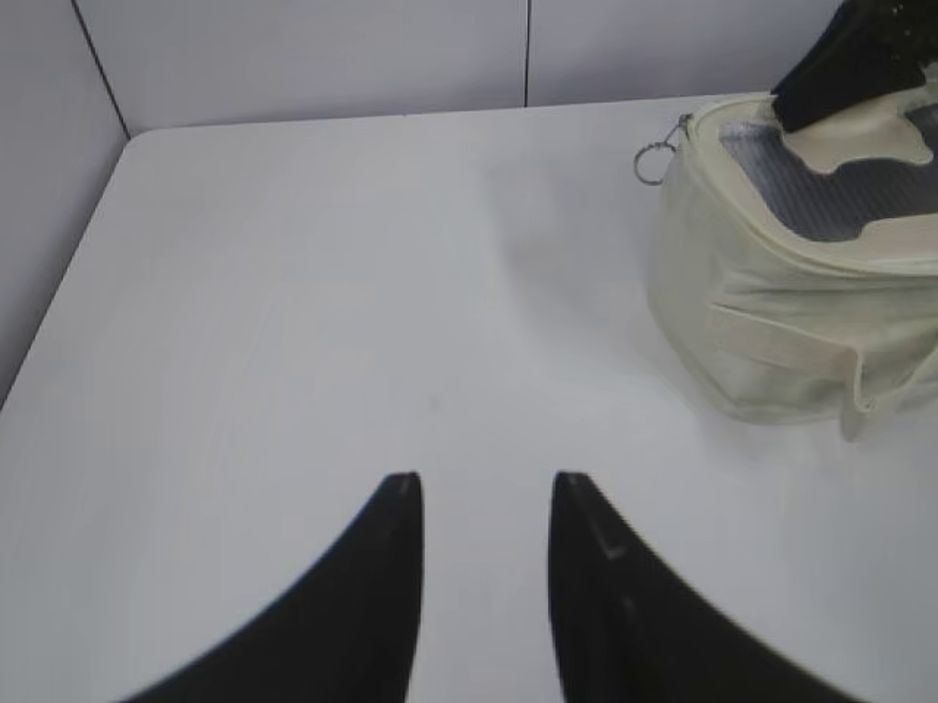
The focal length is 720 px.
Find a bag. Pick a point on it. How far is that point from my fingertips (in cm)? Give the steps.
Where the fingertips would meet: pixel (485, 540), depth ≈ 12.0 cm
Bag: pixel (793, 289), depth ≈ 37.1 cm
Ahead = object depth − fingertip depth = 37.1 − 12.0 = 25.1 cm
Right of the fingertips ≈ 16.3 cm
Down from the fingertips ≈ -5.5 cm
Distance = √(ahead² + right² + down²) = √(25.1² + 16.3² + (-5.5)²) = 30.4 cm
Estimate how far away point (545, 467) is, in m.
0.43
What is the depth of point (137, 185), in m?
0.63
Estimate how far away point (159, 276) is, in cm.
55.4
